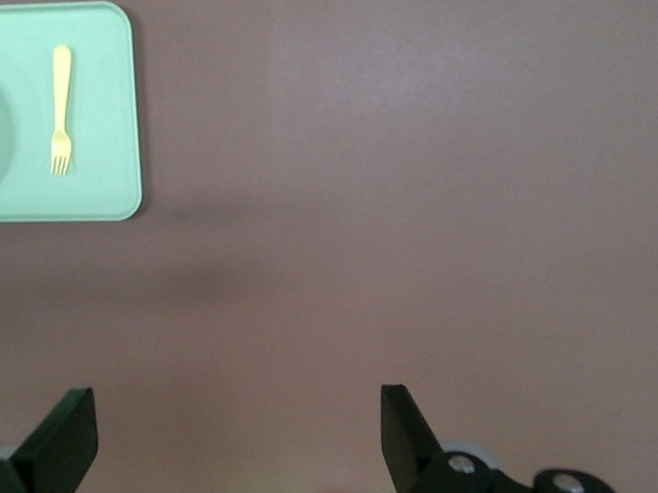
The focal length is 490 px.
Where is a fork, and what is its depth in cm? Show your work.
Location: (60, 140)
Opposite edges: (61, 45), (61, 174)
Apparent span = 174 - 45 = 129 px
Physical span ≈ 15.9 cm
Depth = focal length × physical span / apparent span = 490 × 15.9 / 129 = 60.4 cm
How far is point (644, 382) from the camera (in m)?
0.623
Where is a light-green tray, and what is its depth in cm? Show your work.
Location: (1, 45)
Opposite edges: (2, 6), (4, 220)
Apparent span = √((4 - 2)² + (220 - 6)²) = 214 px
Physical span ≈ 26.7 cm
Depth = focal length × physical span / apparent span = 490 × 26.7 / 214 = 61.1 cm
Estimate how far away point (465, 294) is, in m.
0.617
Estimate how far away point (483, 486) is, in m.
0.097
